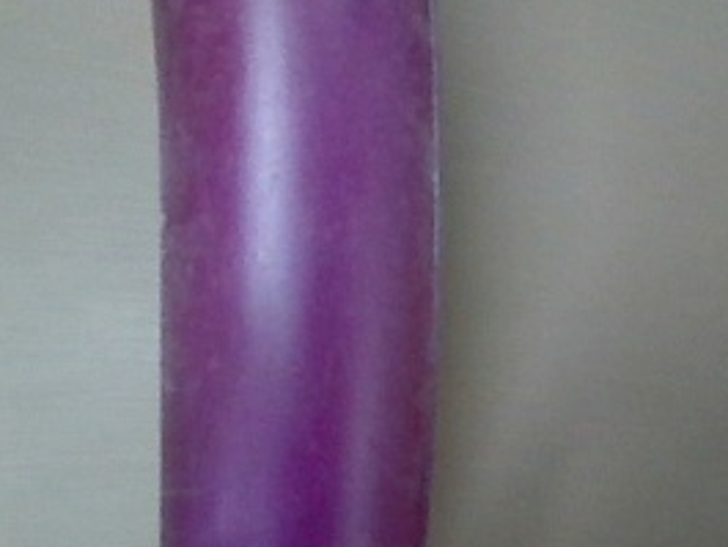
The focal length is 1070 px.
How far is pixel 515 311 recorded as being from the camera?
221 millimetres

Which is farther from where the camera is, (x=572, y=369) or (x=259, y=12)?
(x=572, y=369)

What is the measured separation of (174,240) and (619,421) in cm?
12.5

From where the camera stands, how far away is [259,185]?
0.378 ft

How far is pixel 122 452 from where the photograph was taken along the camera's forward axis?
219 mm

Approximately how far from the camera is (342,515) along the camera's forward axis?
11.9 cm

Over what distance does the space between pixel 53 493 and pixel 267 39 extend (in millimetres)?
137

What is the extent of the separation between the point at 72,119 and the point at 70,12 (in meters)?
0.024

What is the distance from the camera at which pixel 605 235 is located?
0.730 ft

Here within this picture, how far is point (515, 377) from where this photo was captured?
0.219 m

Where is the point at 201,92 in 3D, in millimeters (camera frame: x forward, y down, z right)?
(117, -20, -18)

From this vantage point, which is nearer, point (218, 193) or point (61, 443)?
point (218, 193)

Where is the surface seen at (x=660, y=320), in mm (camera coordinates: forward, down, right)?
(220, 10, 61)

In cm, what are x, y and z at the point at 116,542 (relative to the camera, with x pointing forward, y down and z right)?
(21.7, 5.5, -5.1)

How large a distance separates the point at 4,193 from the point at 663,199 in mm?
139

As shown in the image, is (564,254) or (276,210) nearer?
(276,210)

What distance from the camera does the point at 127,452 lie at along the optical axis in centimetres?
21.9

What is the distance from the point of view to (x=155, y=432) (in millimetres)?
219

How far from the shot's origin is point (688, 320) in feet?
0.723

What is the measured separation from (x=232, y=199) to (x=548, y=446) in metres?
0.122

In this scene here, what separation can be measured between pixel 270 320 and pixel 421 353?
19 millimetres
